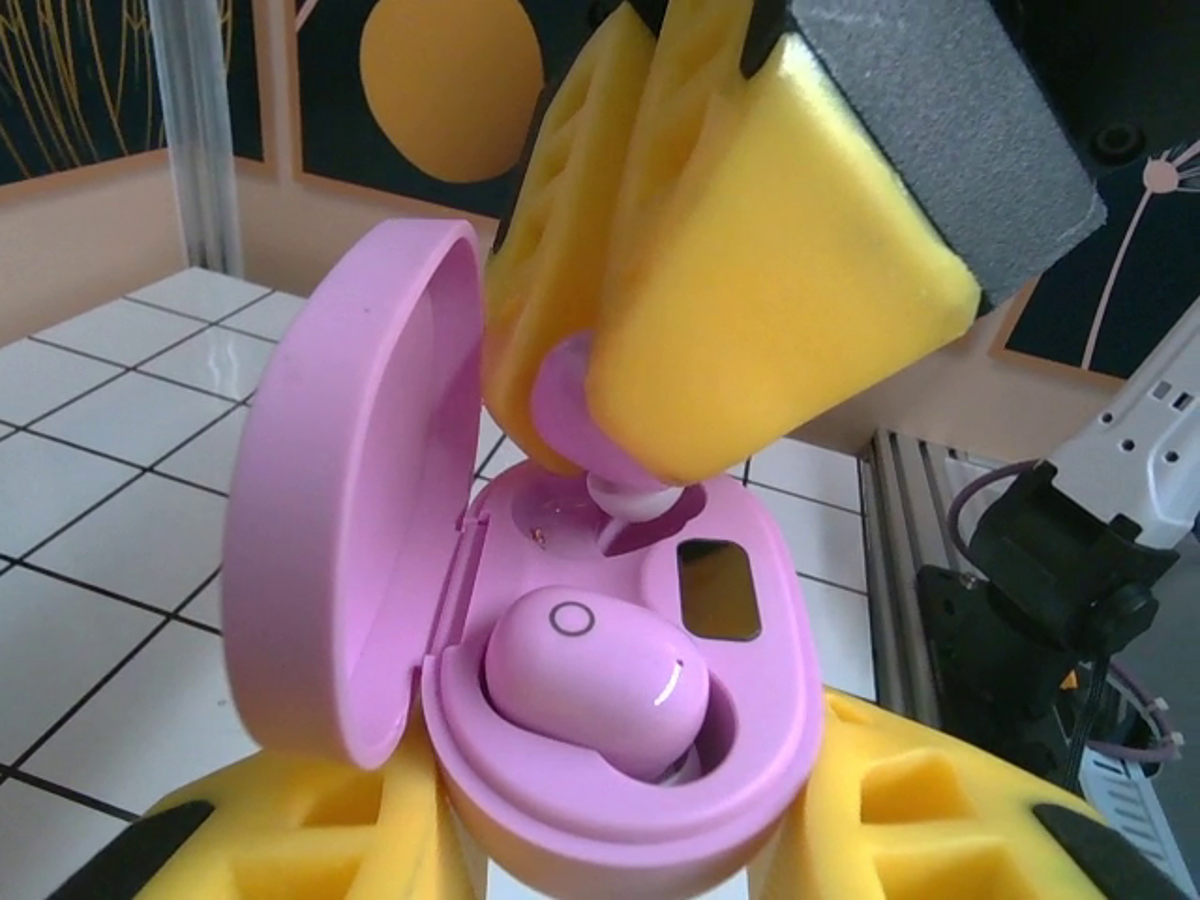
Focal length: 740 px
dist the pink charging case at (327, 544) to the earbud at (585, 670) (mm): 25
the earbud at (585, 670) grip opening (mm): 14
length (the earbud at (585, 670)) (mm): 21
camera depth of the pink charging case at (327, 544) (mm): 53
